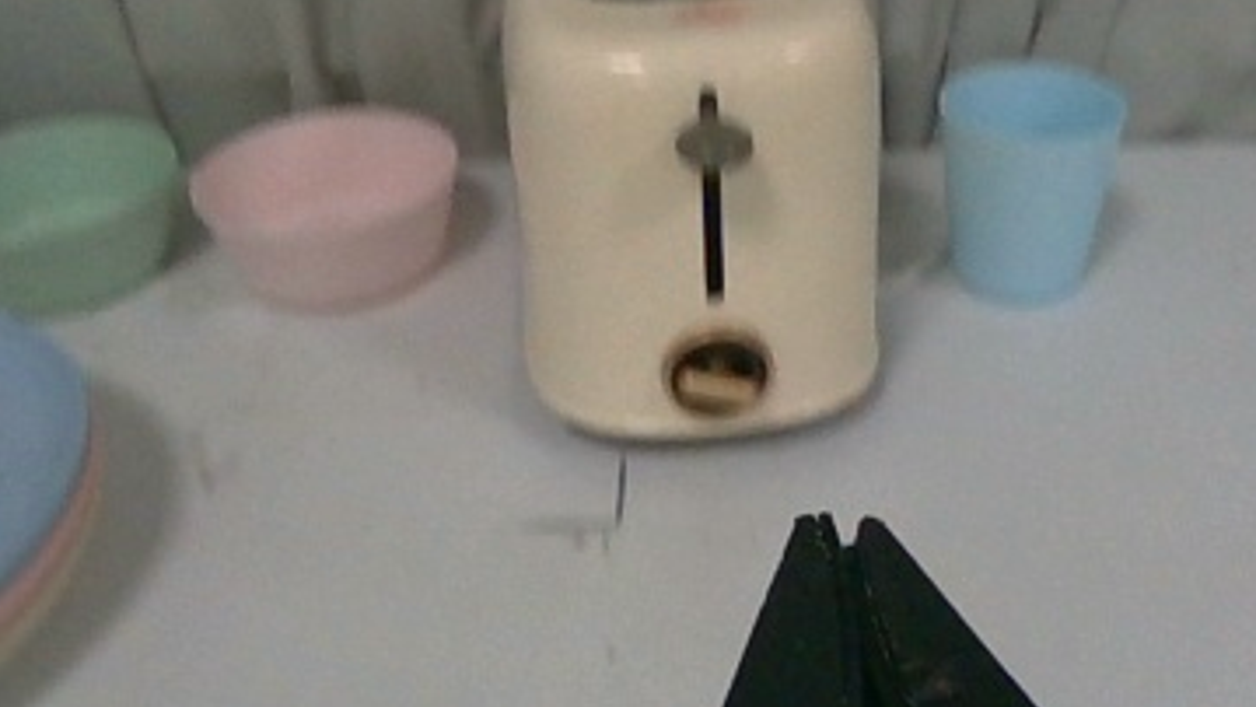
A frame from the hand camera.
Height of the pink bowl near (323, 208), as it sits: 1.7in
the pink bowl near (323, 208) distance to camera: 26.3in
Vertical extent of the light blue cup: 3.2in
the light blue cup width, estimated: 2.6in
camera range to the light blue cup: 21.9in
